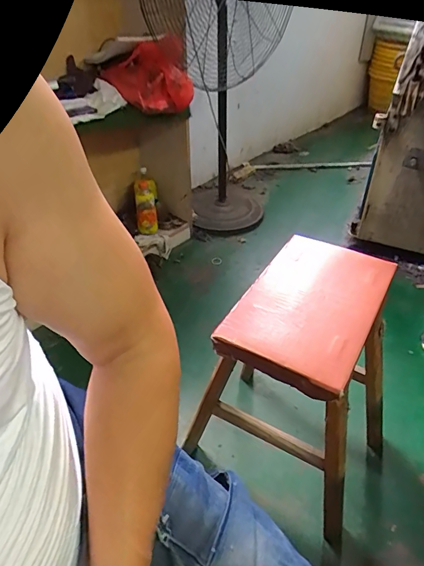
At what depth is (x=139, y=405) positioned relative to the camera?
0.347 m

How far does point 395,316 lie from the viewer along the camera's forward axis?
141.5 cm

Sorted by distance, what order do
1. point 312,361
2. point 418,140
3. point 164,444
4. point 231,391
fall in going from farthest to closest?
1. point 418,140
2. point 231,391
3. point 312,361
4. point 164,444

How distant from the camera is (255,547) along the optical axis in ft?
1.288

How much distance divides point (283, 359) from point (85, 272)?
1.374 ft

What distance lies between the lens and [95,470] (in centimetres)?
34.7

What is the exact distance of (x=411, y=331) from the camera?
4.438 feet

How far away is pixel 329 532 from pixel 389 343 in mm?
625

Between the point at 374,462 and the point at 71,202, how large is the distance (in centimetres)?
107.2

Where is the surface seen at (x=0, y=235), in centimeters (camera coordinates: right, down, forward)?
(-11.9, -2.7, 22.8)

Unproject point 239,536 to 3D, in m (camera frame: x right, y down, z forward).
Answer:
(0.027, 0.251, 0.400)

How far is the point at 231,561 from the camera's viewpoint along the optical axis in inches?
15.06

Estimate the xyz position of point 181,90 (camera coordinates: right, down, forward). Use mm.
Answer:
(-103, -653, 1368)

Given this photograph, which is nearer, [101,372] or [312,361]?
[101,372]

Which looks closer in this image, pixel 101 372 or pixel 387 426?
pixel 101 372

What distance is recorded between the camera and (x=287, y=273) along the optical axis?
2.643 ft

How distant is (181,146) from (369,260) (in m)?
1.093

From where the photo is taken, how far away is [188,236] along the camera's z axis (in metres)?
1.888

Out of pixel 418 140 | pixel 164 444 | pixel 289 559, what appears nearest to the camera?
pixel 164 444

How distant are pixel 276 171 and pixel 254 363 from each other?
86.02 inches

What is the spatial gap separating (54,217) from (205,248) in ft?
5.238

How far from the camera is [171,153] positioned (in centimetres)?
174.2

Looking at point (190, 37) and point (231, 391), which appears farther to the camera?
point (190, 37)
